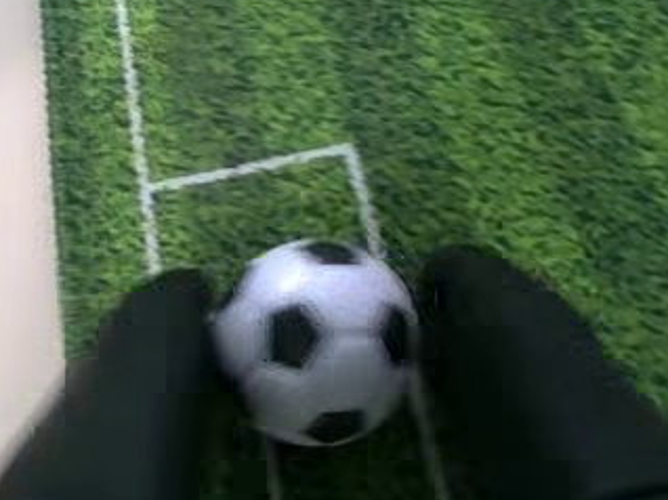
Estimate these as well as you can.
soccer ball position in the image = x=318, y=341
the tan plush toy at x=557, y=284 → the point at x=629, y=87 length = Not in this picture
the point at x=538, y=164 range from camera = 11 cm
